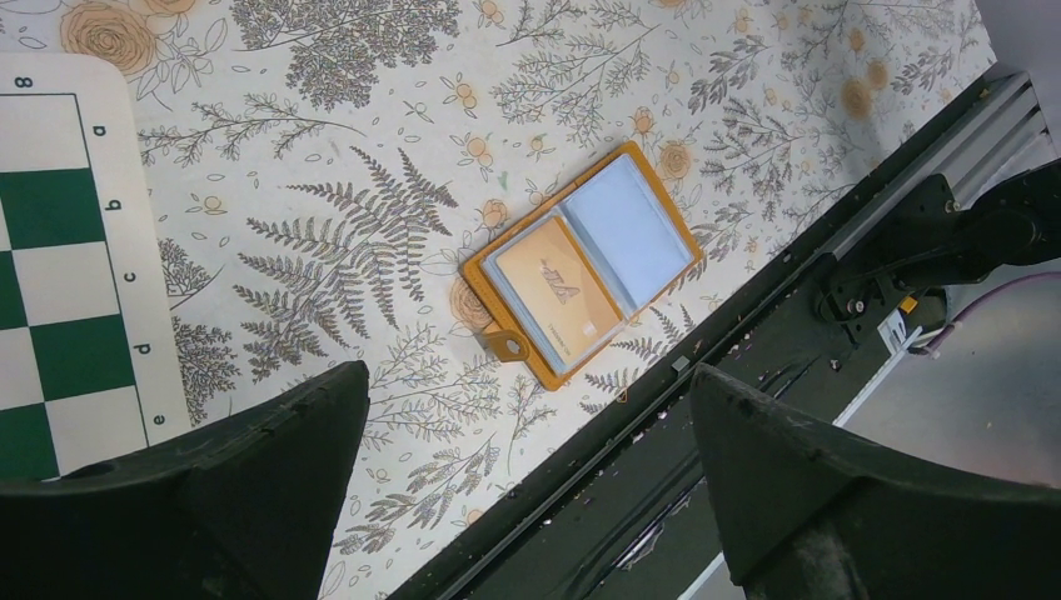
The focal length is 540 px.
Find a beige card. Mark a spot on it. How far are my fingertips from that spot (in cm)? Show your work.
Where the fingertips would meet: at (525, 373), depth ≈ 14.9 cm
Beige card: at (572, 309), depth ≈ 35.7 cm
Ahead = object depth - fingertip depth = 35.7 - 14.9 = 20.8 cm
Right of the fingertips ≈ 2.8 cm
Down from the fingertips ≈ -1.6 cm
Distance = √(ahead² + right² + down²) = √(20.8² + 2.8² + (-1.6)²) = 21.0 cm
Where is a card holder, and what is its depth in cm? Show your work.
Pixel: (572, 271)
Opposite edges: (535, 210), (623, 326)
Apparent span = √((623 - 535)² + (326 - 210)²) = 146 px
Actual span ≈ 9.8 cm
Depth = focal length · actual span / apparent span = 540 · 9.8 / 146 = 36.2 cm
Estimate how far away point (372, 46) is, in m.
0.322
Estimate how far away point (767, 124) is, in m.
0.445
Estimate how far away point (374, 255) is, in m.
0.319
